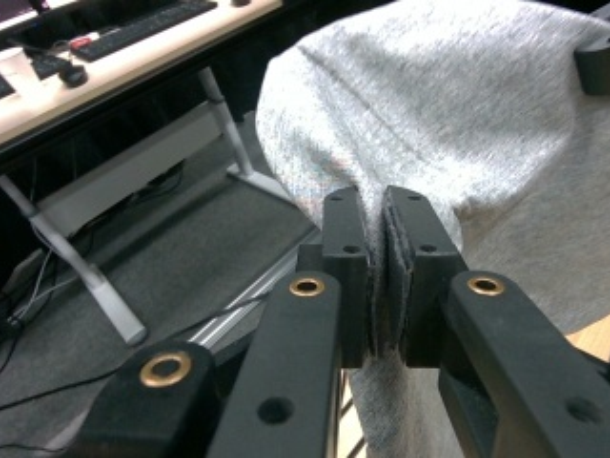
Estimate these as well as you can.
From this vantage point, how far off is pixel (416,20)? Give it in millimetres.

Depth: 151 mm.

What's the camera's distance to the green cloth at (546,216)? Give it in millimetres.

No green cloth in view, so I can't say.

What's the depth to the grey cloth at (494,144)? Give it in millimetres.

About 153 mm from the camera.

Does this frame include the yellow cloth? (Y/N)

N

